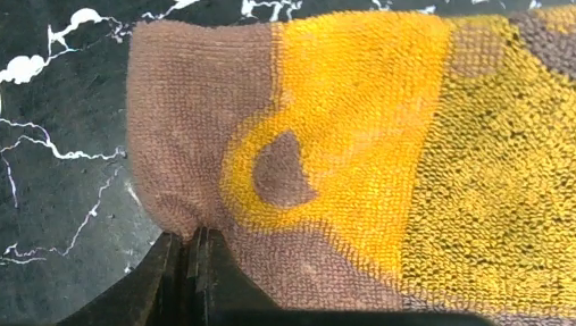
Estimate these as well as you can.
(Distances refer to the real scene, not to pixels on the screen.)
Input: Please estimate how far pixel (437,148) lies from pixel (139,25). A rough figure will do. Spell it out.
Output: Nine centimetres
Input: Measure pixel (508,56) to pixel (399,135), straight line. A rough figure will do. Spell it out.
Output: Three centimetres
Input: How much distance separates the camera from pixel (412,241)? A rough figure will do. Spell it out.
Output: Fifteen centimetres
